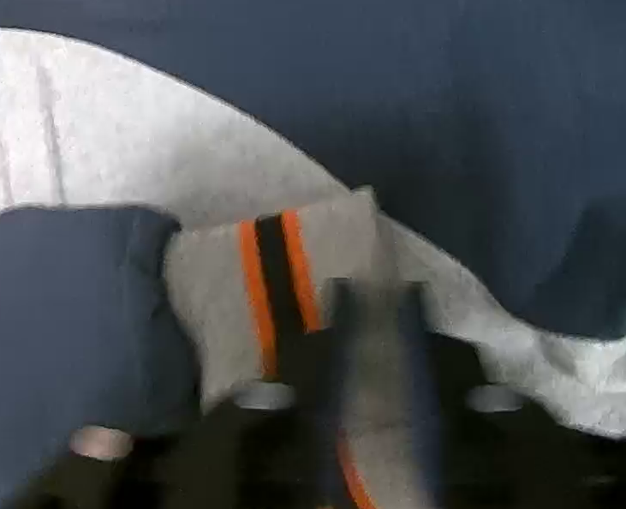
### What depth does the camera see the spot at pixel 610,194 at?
roughly 12.5 centimeters

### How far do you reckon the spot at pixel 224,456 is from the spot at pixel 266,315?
roughly 6.3 centimeters

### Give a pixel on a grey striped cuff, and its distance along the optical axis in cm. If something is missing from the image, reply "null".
277,284, 13.7 centimeters

